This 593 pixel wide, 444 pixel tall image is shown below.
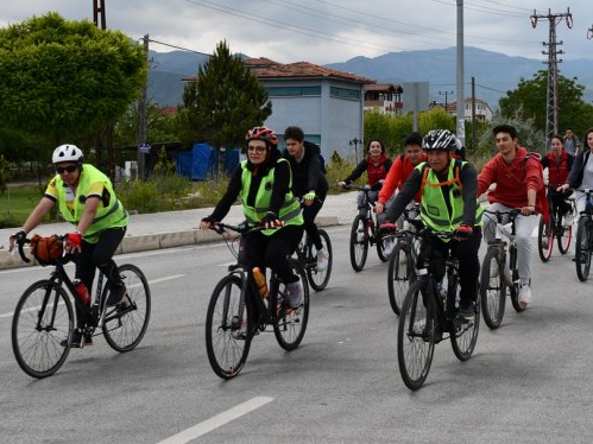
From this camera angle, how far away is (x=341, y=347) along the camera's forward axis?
7509mm

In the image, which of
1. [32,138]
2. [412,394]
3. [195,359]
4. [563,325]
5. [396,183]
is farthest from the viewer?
[32,138]

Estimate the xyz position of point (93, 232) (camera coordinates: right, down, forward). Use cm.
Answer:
(-154, 8, 704)

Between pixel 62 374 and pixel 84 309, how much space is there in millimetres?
496

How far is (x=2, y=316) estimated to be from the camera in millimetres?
9100

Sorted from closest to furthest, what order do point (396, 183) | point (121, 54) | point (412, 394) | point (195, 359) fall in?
point (412, 394) < point (195, 359) < point (396, 183) < point (121, 54)

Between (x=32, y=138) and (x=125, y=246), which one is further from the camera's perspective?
(x=32, y=138)

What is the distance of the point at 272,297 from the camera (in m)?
6.96

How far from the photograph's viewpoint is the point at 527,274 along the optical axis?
30.0 feet

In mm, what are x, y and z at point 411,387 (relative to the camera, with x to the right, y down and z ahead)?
(738, 1062, 6031)

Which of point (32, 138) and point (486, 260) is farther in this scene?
point (32, 138)

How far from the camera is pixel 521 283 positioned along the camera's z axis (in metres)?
9.14

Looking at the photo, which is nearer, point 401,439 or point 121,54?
point 401,439

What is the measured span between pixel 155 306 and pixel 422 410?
15.2ft

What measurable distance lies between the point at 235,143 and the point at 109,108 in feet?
94.2

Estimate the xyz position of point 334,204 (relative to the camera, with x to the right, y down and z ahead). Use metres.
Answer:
(1.02, -0.46, 25.17)

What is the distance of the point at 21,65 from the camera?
25.2 meters

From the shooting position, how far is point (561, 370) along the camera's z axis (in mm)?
6723

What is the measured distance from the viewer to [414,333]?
237 inches

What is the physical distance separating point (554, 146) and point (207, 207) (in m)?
10.9

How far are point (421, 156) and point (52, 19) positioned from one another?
17.9m

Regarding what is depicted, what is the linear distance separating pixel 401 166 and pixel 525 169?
71.7 inches

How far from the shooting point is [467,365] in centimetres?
691
